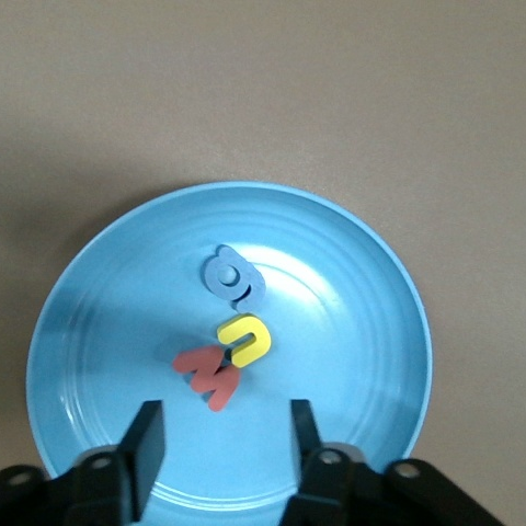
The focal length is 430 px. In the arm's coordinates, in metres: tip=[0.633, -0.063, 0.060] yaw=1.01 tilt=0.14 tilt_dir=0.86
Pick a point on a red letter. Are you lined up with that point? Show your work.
Red letter: pixel (207, 375)
Spot straight below the gripper: (218, 368)
Error right in the image ≈ -0.005 m
Error up in the image ≈ -0.003 m
Image right, in the arm's axes = (cos(yaw), sin(yaw)) = (cos(1.01), sin(1.01)) = (0.532, 0.847)
Image up, in the arm's axes = (-sin(yaw), cos(yaw)) = (-0.847, 0.532)
Move = error right × image right + error up × image up = -0.005 × (0.532, 0.847) + (-0.003) × (-0.847, 0.532) = (0.000, -0.006) m
New position = tip + move = (0.633, -0.063) + (0.000, -0.006) = (0.633, -0.069) m
Length of the move = √(0.000² + (-0.006)²) = 0.006 m
Lined up (within 0.02 m)? 0.006 < 0.02, so yes
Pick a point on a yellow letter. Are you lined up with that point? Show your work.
Yellow letter: pixel (261, 340)
Spot straight below the gripper: (218, 368)
Error right in the image ≈ 0.022 m
Error up in the image ≈ 0.014 m
Image right, in the arm's axes = (cos(yaw), sin(yaw)) = (cos(1.01), sin(1.01)) = (0.532, 0.847)
Image up, in the arm's axes = (-sin(yaw), cos(yaw)) = (-0.847, 0.532)
Move = error right × image right + error up × image up = 0.022 × (0.532, 0.847) + 0.014 × (-0.847, 0.532) = (0.000, 0.026) m
New position = tip + move = (0.633, -0.063) + (0.000, 0.026) = (0.633, -0.037) m
Length of the move = √(0.000² + 0.026²) = 0.026 m
Lined up (within 0.02 m)? 0.026 ≥ 0.02, so no
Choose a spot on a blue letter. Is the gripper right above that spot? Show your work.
Blue letter: pixel (233, 277)
Spot straight below the gripper: (218, 368)
Error right in the image ≈ 0.010 m
Error up in the image ≈ 0.045 m
Image right, in the arm's axes = (cos(yaw), sin(yaw)) = (cos(1.01), sin(1.01)) = (0.532, 0.847)
Image up, in the arm's axes = (-sin(yaw), cos(yaw)) = (-0.847, 0.532)
Move = error right × image right + error up × image up = 0.010 × (0.532, 0.847) + 0.045 × (-0.847, 0.532) = (-0.033, 0.032) m
New position = tip + move = (0.633, -0.063) + (-0.033, 0.032) = (0.600, -0.031) m
Length of the move = √((-0.033)² + 0.032²) = 0.046 m
Lined up (within 0.02 m)? 0.046 ≥ 0.02, so no
